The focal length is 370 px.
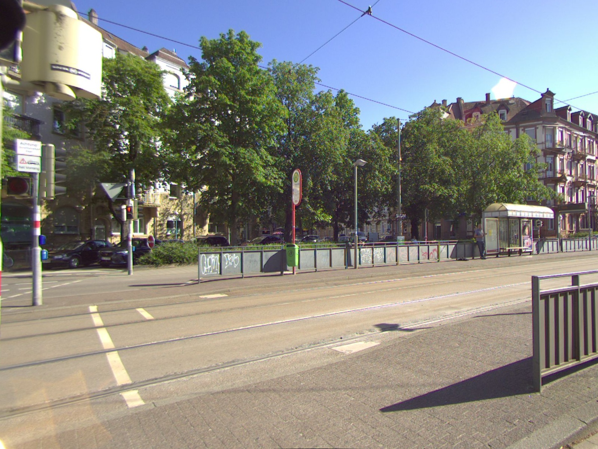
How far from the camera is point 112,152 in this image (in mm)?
29167

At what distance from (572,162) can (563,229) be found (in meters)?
10.8

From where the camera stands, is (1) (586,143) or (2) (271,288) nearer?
(2) (271,288)

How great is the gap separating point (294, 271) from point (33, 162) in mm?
7578

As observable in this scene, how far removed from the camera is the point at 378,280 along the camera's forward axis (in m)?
11.2

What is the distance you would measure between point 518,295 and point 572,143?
56218mm

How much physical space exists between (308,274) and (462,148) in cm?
2773

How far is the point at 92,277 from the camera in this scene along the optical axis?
13898 mm

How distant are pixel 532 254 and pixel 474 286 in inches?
502

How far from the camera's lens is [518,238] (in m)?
21.4

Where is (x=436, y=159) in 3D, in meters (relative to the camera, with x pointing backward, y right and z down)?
(-29.29, 11.15, -5.02)

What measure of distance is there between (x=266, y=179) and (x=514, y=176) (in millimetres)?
24954

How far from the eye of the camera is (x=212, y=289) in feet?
30.8

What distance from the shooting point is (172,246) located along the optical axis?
18.9m

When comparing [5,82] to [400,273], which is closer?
[5,82]

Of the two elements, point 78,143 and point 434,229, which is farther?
point 434,229

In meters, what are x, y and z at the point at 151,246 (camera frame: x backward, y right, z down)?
(-18.71, -7.32, 1.06)

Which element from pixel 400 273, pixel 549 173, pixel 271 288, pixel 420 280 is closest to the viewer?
pixel 271 288

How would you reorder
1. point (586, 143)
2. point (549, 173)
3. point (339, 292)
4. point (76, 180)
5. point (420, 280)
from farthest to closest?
point (586, 143)
point (549, 173)
point (76, 180)
point (420, 280)
point (339, 292)

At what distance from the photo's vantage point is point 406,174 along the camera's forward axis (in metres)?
29.8

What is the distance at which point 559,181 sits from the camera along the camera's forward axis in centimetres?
4751

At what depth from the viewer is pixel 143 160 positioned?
2531 centimetres

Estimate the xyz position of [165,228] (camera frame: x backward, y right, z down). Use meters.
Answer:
(-36.90, -13.05, 0.42)
